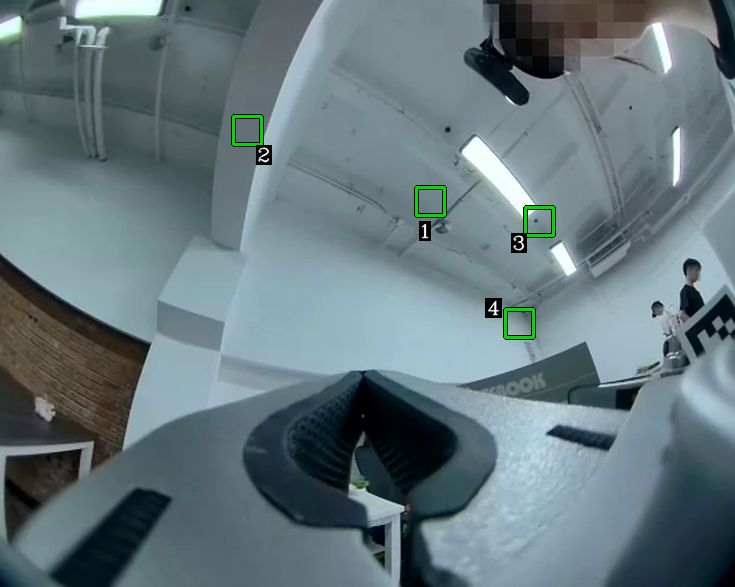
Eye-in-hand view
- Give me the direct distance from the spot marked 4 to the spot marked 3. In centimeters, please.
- 236 centimetres
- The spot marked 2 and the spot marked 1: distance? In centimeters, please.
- 220 centimetres
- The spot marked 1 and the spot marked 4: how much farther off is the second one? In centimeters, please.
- 178 centimetres
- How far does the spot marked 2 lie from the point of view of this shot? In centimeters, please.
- 66 centimetres
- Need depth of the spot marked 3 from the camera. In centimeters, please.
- 279 centimetres
